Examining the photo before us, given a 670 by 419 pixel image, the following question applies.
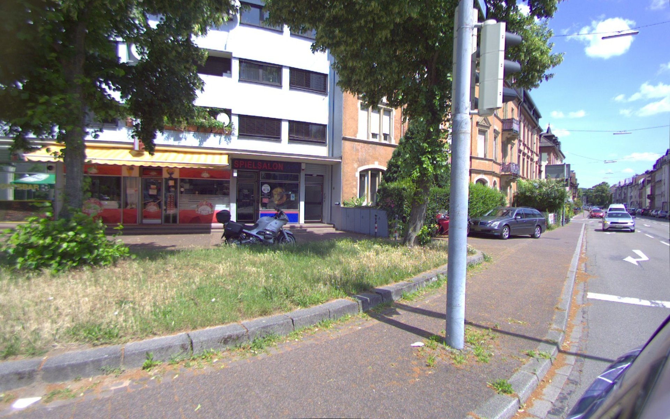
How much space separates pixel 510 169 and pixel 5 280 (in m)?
29.3

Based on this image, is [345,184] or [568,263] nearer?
[568,263]

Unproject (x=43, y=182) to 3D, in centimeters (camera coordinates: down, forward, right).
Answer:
(-93, 1481, -1229)

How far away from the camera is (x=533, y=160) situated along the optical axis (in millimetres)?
39936

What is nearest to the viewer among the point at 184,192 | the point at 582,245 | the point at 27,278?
the point at 27,278

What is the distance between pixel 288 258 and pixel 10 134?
627 centimetres

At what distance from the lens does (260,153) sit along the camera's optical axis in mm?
16120

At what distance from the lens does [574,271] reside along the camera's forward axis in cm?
797

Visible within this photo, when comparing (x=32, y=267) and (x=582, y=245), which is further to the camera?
(x=582, y=245)

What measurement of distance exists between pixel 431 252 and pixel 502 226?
27.8ft

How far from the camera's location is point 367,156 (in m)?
18.7

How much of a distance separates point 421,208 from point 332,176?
5.57m

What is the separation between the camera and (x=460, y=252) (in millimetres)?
8801

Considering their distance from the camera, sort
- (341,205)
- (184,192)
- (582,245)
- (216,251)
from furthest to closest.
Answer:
(341,205), (184,192), (582,245), (216,251)

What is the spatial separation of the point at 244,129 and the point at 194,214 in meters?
4.63

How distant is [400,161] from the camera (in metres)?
9.53

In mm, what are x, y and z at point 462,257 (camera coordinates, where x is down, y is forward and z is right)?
(1208, 8380, 3185)

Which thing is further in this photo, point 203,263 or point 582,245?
point 582,245

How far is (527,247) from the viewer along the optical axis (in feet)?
39.2

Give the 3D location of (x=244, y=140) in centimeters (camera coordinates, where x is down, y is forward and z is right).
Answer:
(-306, 1687, -418)

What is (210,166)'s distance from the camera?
1395 cm

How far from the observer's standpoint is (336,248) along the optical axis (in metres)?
8.26

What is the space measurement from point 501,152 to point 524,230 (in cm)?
1281
